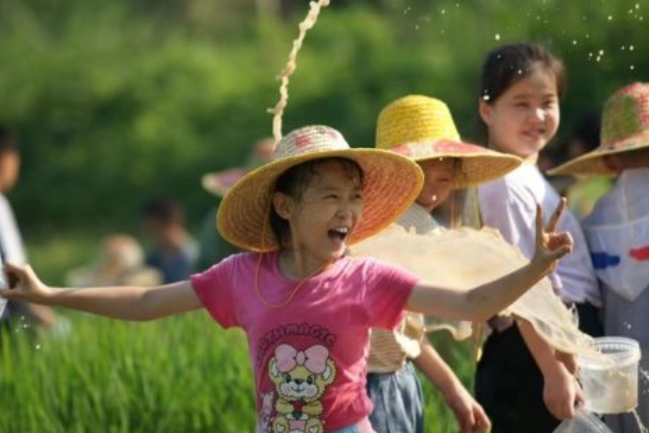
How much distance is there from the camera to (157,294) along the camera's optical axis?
7142 millimetres

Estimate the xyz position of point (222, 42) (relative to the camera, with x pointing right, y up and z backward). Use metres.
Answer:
(-1.51, 2.57, -48.09)

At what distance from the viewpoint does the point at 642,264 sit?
28.1 ft

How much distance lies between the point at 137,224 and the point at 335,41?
3364 millimetres

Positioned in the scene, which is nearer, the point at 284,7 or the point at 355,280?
the point at 355,280

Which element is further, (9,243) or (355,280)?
(9,243)

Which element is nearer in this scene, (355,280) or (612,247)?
(355,280)

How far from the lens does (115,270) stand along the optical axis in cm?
2324

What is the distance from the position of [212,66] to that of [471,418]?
3408 cm

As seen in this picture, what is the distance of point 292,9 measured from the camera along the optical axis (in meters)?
48.6

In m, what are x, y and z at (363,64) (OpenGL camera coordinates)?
(0.46, 1.79, -38.54)

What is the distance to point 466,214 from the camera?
27.6 ft

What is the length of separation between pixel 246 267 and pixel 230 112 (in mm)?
33485

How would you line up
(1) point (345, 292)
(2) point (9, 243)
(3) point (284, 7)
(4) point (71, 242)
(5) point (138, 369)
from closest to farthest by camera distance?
(1) point (345, 292) < (5) point (138, 369) < (2) point (9, 243) < (4) point (71, 242) < (3) point (284, 7)

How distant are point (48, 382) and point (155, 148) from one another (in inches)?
1190

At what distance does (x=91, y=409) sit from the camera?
10.5 meters

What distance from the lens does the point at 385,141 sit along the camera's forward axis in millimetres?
8181

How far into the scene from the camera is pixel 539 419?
329 inches

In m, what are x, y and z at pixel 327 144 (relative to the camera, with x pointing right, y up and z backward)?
(0.01, 0.15, -6.85)

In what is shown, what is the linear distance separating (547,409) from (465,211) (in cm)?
57

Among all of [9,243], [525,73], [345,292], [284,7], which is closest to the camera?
[345,292]

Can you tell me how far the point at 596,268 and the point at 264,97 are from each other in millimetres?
31521

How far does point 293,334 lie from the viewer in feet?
22.4
